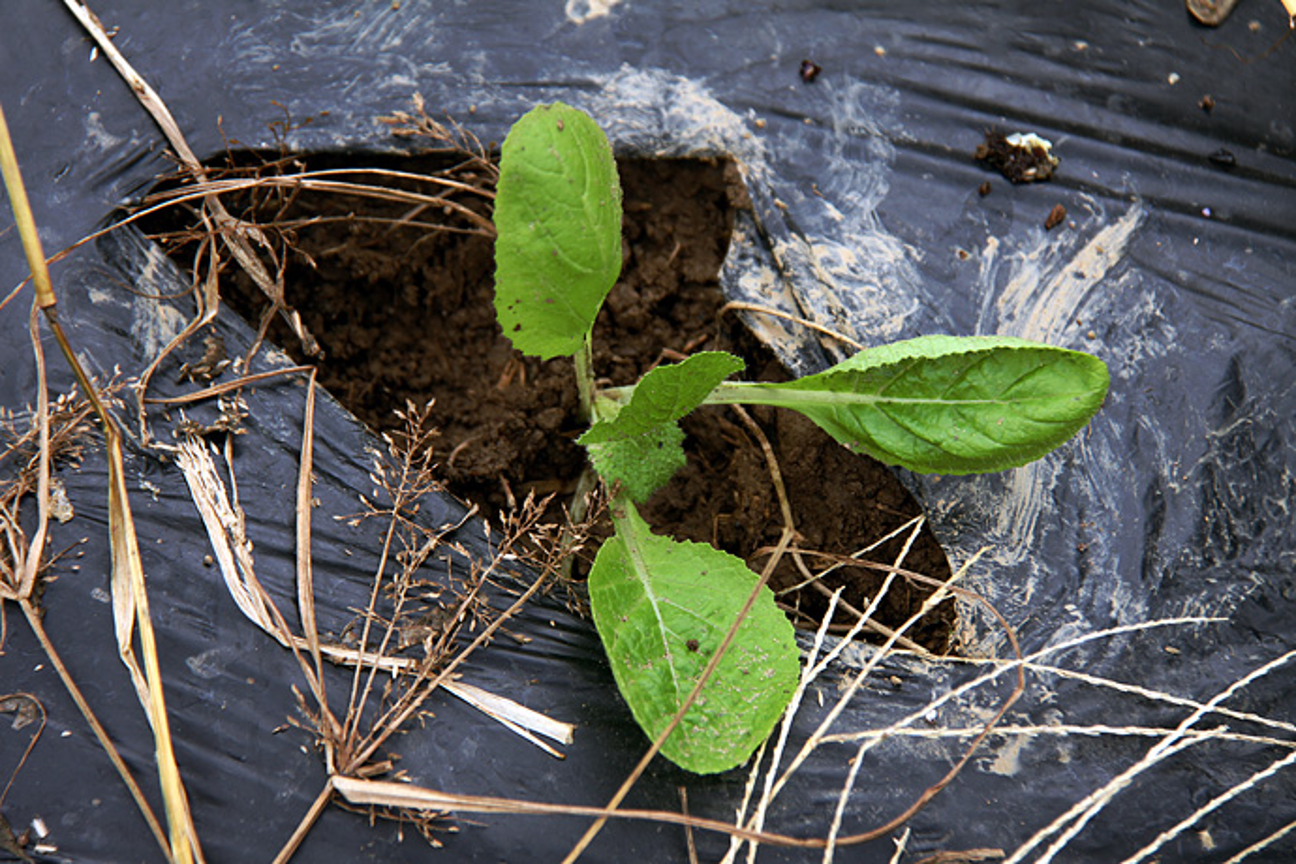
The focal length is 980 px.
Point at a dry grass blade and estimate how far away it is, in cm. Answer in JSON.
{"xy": [305, 547], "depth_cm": 20.1}
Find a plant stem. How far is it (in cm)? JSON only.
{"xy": [585, 376], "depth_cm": 23.5}
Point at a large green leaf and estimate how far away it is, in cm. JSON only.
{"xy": [947, 401], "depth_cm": 20.9}
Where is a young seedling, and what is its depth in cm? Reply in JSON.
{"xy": [647, 442], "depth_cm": 21.8}
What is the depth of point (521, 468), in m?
0.240
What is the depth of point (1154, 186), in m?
0.240
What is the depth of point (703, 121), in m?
0.243
